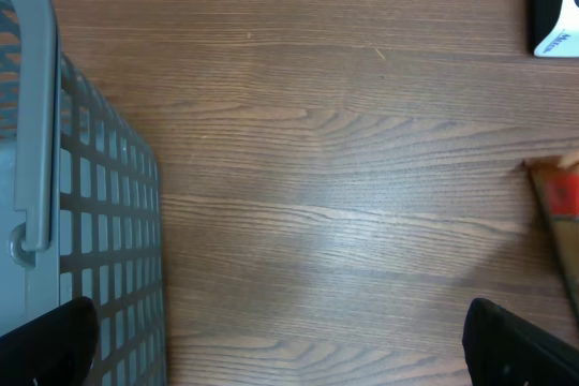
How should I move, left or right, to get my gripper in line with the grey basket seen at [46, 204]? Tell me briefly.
My answer: left.

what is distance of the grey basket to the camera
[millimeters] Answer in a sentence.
That's 166 mm.

